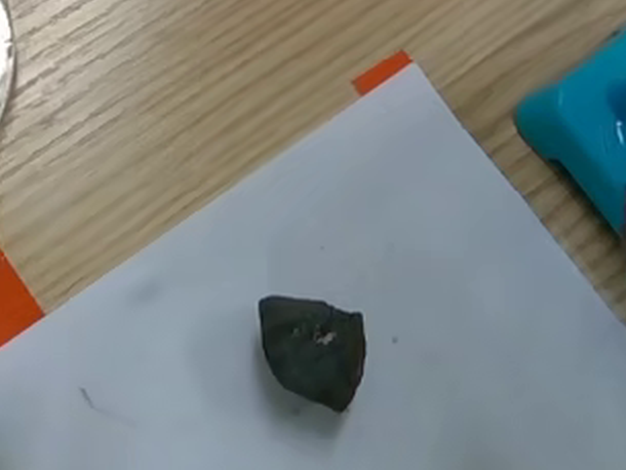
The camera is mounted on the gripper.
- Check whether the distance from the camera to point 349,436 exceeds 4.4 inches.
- Yes
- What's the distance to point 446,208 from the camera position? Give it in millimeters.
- About 209 millimeters
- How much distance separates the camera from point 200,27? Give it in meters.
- About 0.202 meters
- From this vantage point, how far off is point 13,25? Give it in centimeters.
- About 18.8 centimeters
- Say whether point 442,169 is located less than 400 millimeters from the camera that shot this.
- Yes
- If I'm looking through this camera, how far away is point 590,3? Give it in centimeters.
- About 23.9 centimeters
